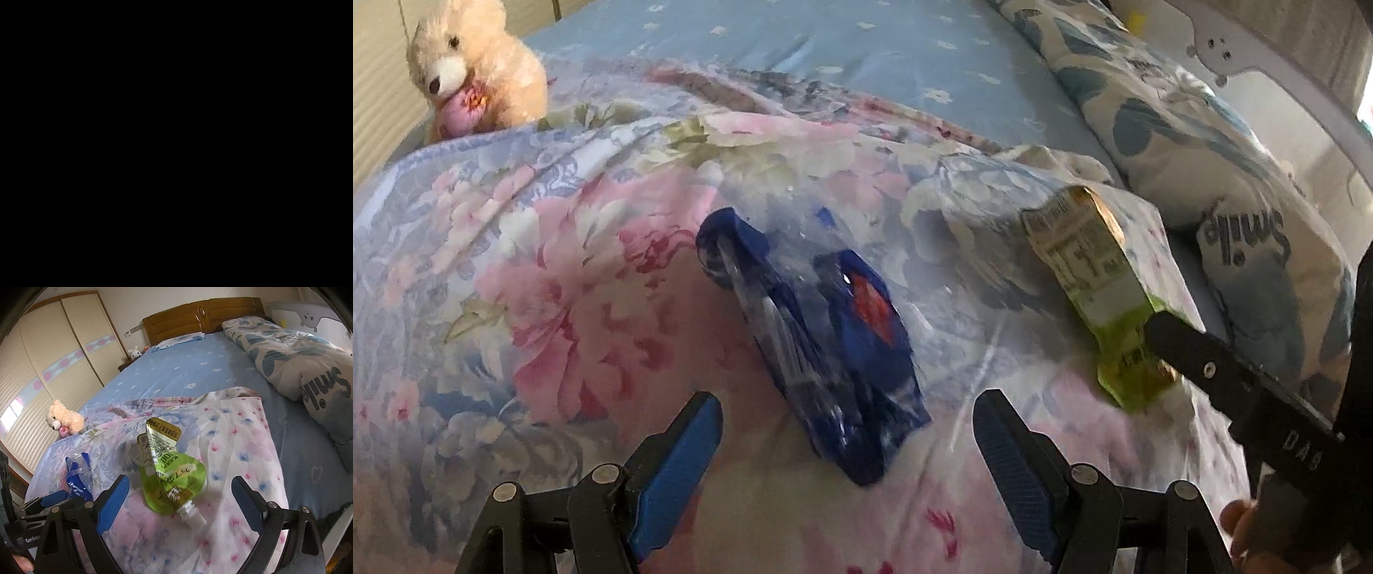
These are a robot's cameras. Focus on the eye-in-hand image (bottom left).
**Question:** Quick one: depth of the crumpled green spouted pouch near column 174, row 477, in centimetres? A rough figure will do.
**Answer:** 12 centimetres

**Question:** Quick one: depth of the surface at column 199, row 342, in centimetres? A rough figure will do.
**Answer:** 110 centimetres

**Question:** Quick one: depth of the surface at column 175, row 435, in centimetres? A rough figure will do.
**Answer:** 17 centimetres

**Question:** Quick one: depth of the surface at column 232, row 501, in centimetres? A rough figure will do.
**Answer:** 11 centimetres

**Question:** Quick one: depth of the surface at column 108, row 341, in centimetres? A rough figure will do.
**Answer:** 159 centimetres

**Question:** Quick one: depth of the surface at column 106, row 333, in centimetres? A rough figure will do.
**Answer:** 149 centimetres

